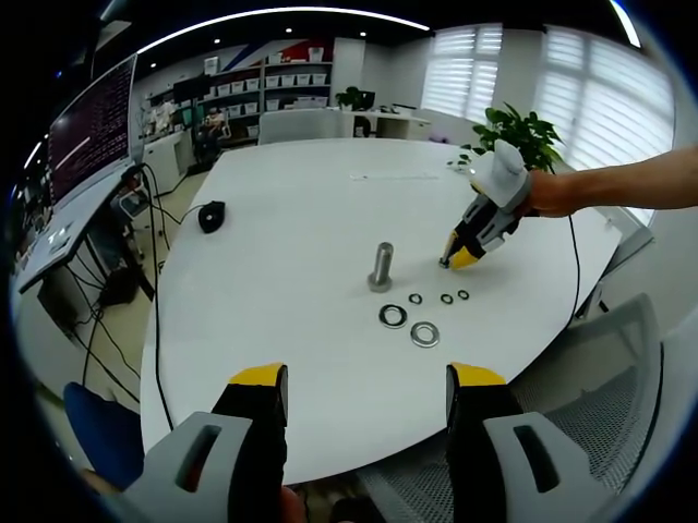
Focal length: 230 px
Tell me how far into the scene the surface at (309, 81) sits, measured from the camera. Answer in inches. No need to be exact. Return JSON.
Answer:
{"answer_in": 104}
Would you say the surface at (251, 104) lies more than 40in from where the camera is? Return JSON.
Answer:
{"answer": true}
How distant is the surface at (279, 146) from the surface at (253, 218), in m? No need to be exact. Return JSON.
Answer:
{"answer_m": 0.63}
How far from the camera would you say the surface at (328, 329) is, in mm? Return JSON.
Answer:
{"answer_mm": 261}
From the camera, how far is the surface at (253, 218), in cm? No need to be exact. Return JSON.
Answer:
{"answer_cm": 42}
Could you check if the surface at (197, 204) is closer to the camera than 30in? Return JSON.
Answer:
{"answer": true}
